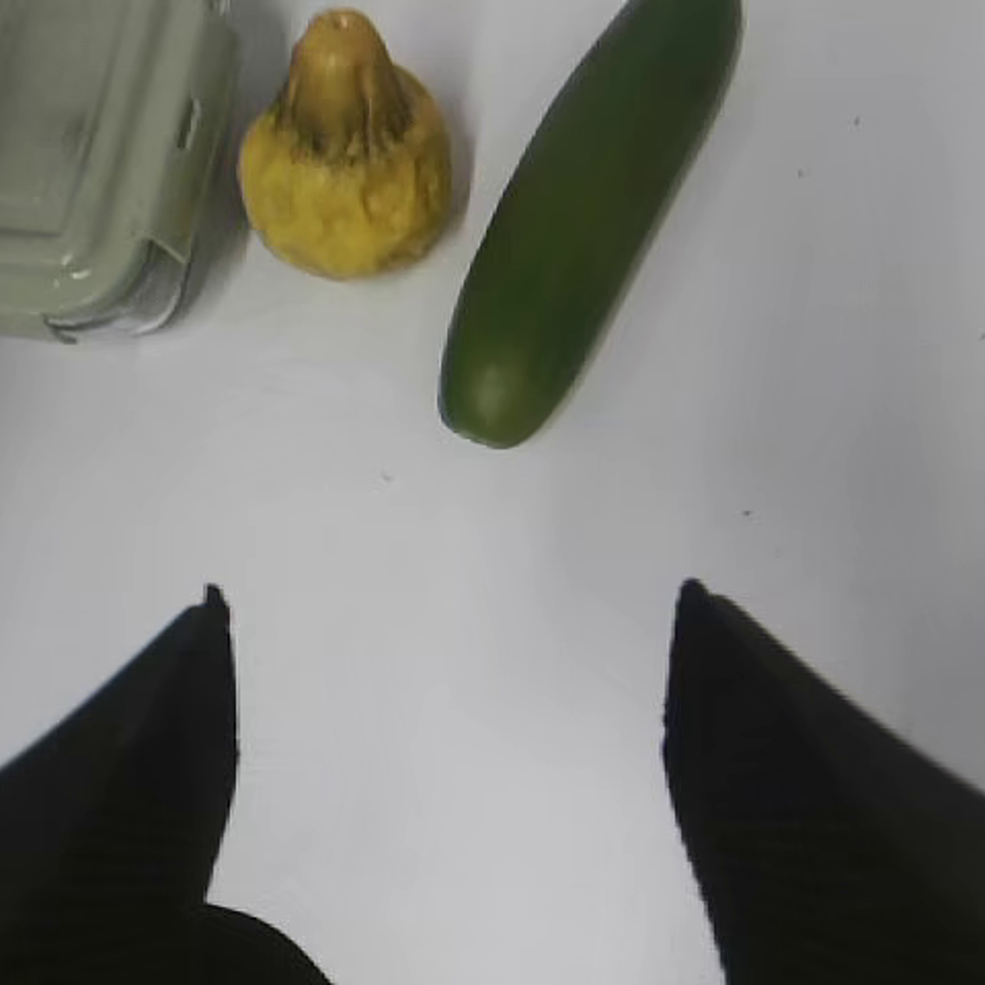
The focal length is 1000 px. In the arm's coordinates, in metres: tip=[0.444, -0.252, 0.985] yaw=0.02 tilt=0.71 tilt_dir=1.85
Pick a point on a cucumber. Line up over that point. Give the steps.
Cucumber: at (610, 152)
Going straight down, the gripper lands at: (574, 698)
Gap right in the image ≈ 0.020 m
Gap up in the image ≈ 0.162 m
Image right, in the arm's axes = (cos(yaw), sin(yaw)) = (cos(0.02), sin(0.02)) = (1.000, 0.020)
Image up, in the arm's axes = (-sin(yaw), cos(yaw)) = (-0.020, 1.000)
Move = gap right × image right + gap up × image up = 0.020 × (1.000, 0.020) + 0.162 × (-0.020, 1.000) = (0.017, 0.162) m
Goal = tip + move = (0.444, -0.252) + (0.017, 0.162) = (0.461, -0.090) m
Length of the move = √(0.017² + 0.162²) = 0.163 m
Lined up before moving (within 0.02 m)? 0.163 ≥ 0.02, so no
